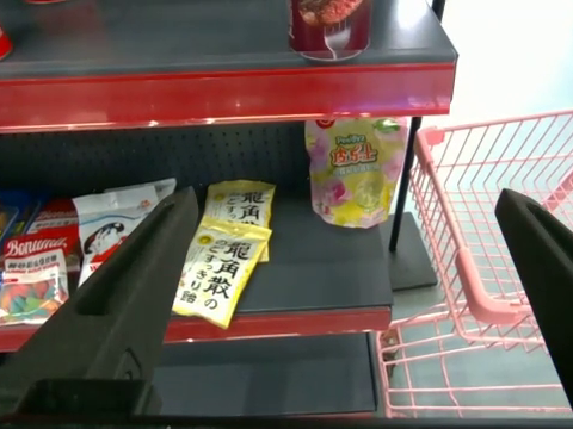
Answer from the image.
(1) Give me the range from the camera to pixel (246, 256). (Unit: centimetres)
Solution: roughly 67.0 cm
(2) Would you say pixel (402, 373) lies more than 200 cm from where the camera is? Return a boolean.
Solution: false
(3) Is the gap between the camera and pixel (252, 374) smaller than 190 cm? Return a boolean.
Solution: true
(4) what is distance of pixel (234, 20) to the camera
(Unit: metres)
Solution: roughly 0.352 m
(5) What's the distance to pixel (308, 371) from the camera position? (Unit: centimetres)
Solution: roughly 95.0 cm
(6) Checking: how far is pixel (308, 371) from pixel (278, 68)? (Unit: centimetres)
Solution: roughly 81.6 cm
